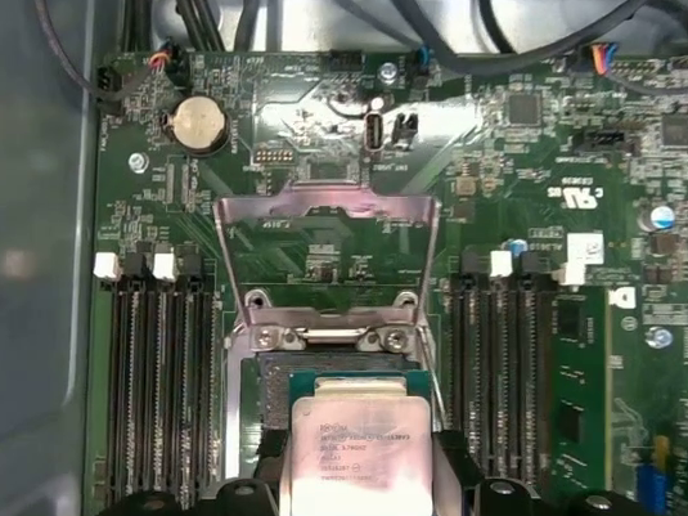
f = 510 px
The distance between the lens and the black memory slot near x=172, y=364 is 0.186 metres.
